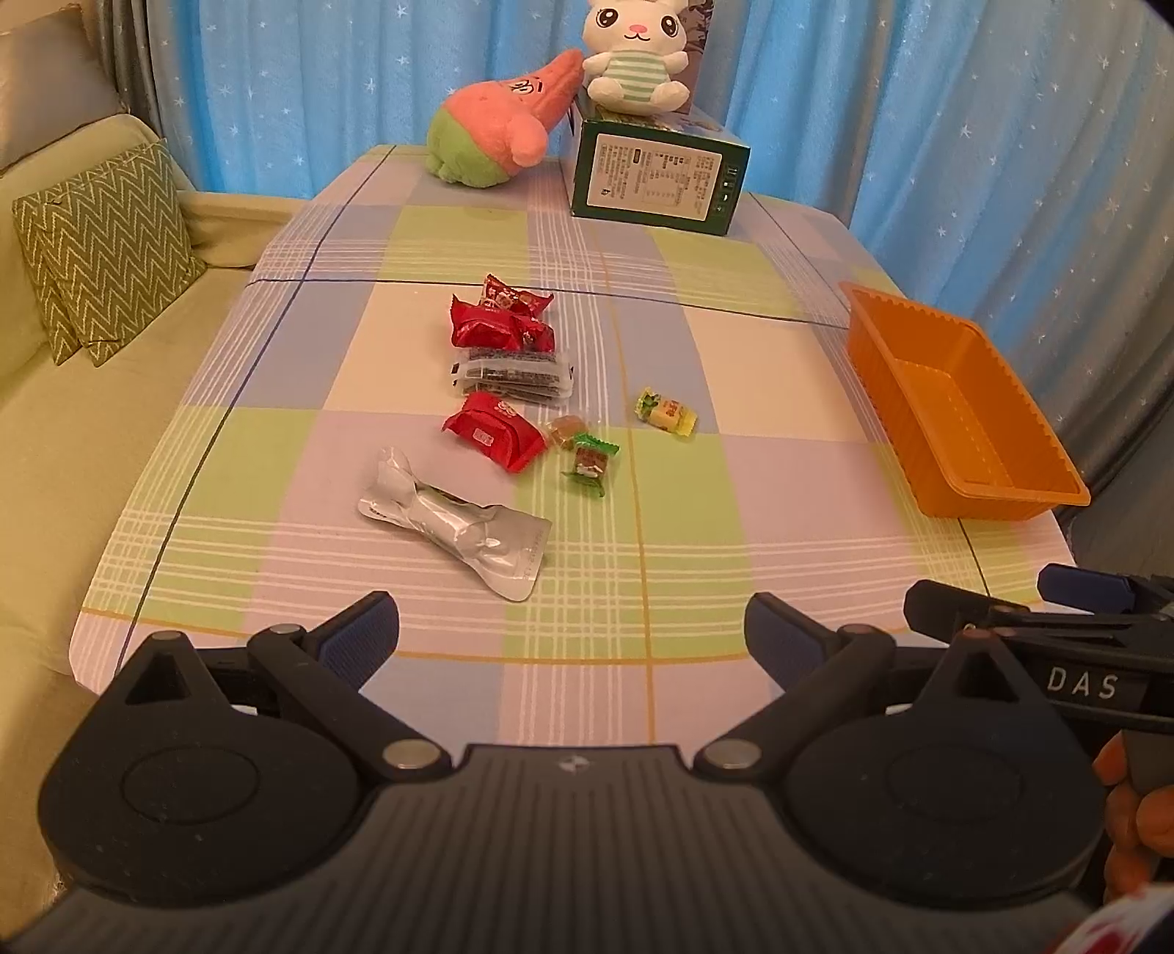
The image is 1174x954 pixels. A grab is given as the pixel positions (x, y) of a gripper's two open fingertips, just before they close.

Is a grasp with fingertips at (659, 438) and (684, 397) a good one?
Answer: Yes

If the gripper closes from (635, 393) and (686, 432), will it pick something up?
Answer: Yes

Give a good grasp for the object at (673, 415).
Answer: [[628, 387], [692, 441]]

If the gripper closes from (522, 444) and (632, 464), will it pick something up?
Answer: No

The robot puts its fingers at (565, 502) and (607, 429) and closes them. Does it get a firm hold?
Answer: Yes

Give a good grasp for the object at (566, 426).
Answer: [[544, 419], [613, 492]]

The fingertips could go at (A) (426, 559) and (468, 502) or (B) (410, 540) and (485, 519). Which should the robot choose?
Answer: A

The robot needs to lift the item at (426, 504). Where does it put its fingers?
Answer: [[408, 563], [484, 497]]

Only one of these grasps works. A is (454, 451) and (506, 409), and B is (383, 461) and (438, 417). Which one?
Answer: A

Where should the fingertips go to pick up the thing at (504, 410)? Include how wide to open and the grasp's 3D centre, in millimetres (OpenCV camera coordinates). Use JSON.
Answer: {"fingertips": [[458, 406], [532, 476]], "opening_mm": 79, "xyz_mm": [-53, -17, 365]}

